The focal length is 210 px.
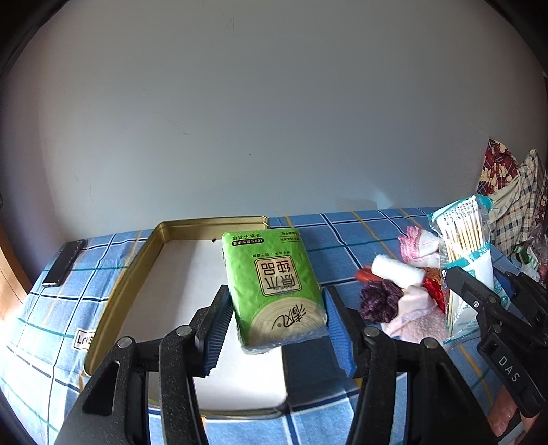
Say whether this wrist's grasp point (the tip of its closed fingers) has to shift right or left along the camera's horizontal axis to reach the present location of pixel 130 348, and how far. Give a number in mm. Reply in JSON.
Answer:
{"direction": "left", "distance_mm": 54}

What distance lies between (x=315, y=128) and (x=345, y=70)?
0.144 meters

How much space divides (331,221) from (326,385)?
321mm

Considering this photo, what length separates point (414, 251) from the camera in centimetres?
29.5

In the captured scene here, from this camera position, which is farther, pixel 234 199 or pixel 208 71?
pixel 234 199

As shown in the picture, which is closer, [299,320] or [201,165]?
[299,320]

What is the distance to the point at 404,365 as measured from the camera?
2.18 inches

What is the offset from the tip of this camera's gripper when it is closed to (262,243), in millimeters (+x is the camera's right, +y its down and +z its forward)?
(-6, -31, -25)

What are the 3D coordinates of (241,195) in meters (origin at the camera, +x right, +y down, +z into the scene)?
(-0.068, -0.079, 0.408)

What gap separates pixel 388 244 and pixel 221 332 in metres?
0.364

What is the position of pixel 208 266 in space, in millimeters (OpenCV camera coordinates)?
(-102, 47, 305)

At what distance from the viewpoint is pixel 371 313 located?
216 millimetres

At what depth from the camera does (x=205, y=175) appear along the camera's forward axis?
1.218 feet

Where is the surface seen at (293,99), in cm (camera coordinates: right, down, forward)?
(3.2, -24.7, 32.4)

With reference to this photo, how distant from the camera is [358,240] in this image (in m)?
0.372

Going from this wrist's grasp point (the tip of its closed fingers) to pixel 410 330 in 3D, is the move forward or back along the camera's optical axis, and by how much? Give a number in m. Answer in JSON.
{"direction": "forward", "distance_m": 0.049}

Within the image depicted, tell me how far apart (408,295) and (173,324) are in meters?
0.280

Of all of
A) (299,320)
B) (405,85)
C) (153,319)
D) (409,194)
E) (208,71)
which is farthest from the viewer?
(409,194)

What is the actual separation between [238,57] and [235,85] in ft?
0.187

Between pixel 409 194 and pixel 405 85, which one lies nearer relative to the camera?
pixel 405 85

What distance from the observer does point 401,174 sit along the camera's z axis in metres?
0.446

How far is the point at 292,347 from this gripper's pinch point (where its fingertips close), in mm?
113

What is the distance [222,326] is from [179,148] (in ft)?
1.155

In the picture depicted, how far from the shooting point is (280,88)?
1.009 feet

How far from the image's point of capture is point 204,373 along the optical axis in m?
0.061

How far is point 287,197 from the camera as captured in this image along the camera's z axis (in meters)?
0.429

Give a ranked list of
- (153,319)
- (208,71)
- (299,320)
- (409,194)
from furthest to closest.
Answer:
(409,194) → (208,71) → (153,319) → (299,320)
